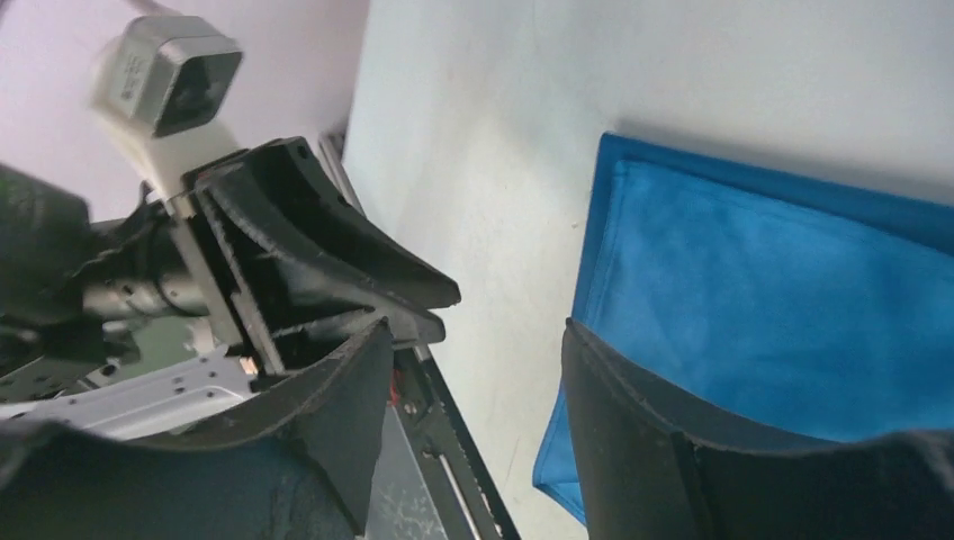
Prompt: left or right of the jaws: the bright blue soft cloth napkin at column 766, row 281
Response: right

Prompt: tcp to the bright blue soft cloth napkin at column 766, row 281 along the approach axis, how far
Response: ~3.8 centimeters

